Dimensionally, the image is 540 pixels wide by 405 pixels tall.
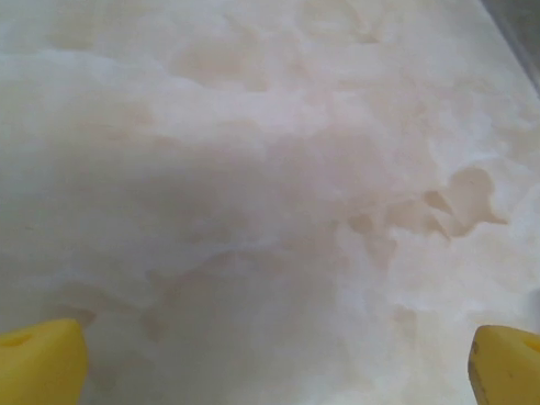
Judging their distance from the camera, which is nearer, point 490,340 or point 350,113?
point 490,340

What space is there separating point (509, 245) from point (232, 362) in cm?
12.7

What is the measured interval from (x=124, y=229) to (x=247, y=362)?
0.175 feet

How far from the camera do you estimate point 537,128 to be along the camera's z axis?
202 mm

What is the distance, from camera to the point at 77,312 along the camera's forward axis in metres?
0.116

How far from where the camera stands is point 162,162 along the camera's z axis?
0.432ft

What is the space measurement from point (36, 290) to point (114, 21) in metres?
0.084

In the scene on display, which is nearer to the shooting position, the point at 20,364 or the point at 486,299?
the point at 20,364

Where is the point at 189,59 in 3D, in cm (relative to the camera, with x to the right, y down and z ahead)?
(-2.7, -4.7, 14.1)

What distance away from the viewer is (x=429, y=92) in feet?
0.589

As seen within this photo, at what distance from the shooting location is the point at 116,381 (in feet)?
0.382

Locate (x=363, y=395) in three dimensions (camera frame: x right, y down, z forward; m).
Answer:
(0.031, 0.063, 0.143)

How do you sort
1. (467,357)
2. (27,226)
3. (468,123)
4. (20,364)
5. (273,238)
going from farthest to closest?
(468,123) > (467,357) > (273,238) > (27,226) > (20,364)

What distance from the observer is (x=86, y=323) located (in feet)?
0.381

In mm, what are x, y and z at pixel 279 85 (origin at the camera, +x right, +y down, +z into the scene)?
(3, -42, 152)

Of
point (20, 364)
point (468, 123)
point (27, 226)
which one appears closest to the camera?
point (20, 364)

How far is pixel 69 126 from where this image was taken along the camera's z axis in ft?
0.405

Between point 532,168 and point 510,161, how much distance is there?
0.047ft

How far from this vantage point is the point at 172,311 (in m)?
0.125

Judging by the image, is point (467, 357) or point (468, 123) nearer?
point (467, 357)

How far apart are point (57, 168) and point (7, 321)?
41 mm

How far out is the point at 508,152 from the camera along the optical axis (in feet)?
0.628

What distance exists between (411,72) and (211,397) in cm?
14.3
